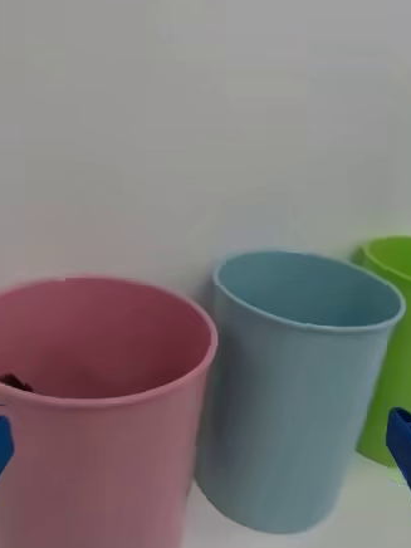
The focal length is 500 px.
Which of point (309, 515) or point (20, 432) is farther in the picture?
point (309, 515)

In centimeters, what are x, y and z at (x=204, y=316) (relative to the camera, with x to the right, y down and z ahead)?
(-0.1, 3.1, 35.7)

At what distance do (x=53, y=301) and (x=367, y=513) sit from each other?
0.372 meters

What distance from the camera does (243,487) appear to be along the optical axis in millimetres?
443

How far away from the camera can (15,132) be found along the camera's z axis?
0.355m

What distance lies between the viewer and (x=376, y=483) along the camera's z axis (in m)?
0.528

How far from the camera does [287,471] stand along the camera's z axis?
1.389 feet

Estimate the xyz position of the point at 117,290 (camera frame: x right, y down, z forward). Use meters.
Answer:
(-0.071, 0.014, 0.399)

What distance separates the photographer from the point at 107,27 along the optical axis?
357 mm

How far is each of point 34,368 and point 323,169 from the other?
32.9cm

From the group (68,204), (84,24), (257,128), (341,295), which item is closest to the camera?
(84,24)

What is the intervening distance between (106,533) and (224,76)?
35.2 centimetres

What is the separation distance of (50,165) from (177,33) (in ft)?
0.459

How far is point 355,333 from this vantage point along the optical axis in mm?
368

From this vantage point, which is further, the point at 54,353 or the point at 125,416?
the point at 54,353

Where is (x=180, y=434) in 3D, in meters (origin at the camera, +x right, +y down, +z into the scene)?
(-0.016, 0.100, 0.306)

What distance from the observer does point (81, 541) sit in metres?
0.301

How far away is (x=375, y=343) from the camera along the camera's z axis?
384 mm

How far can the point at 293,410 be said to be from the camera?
39.6 cm

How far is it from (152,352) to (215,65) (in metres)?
0.238

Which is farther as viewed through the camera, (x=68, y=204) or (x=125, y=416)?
(x=68, y=204)

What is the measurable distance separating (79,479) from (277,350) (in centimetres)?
17.1

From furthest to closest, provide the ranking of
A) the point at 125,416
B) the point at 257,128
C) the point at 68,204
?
the point at 257,128 → the point at 68,204 → the point at 125,416
